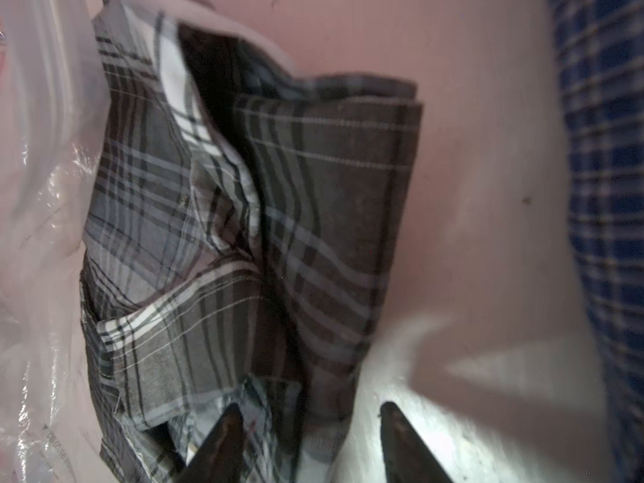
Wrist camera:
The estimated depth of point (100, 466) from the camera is 25.0cm.
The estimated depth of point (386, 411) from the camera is 8.9cm.
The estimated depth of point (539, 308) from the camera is 8.1cm.
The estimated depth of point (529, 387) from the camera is 8.4cm.
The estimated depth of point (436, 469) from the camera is 6.7cm.
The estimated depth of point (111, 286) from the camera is 20.0cm.
